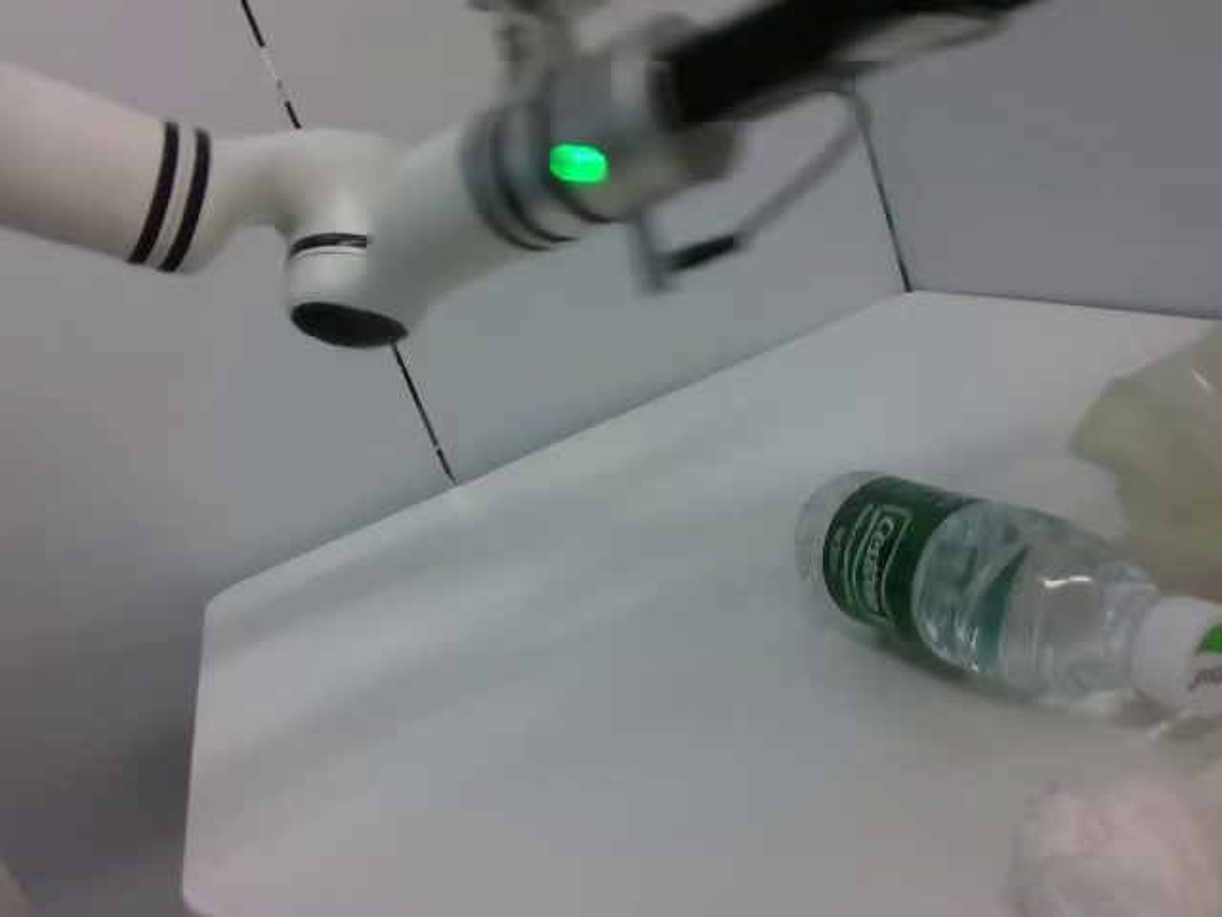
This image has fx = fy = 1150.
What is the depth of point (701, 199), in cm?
89.9
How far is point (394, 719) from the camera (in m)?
0.552
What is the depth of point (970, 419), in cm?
65.3
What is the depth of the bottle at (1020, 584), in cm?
39.4
